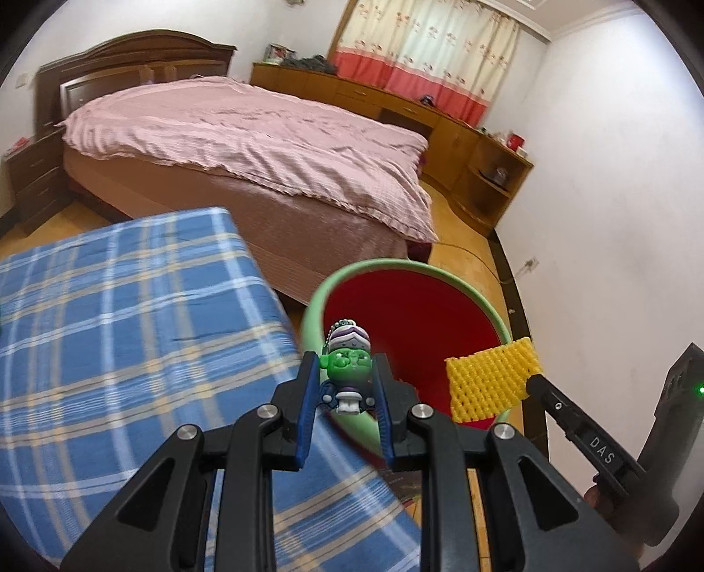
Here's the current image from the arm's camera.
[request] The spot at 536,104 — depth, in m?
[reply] 1.679
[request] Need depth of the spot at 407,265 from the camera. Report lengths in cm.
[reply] 33.7
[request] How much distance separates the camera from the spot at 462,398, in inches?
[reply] 7.2
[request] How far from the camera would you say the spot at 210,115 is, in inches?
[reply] 38.7
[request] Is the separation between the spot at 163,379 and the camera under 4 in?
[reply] No
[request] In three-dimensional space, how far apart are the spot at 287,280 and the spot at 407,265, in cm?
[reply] 50.7
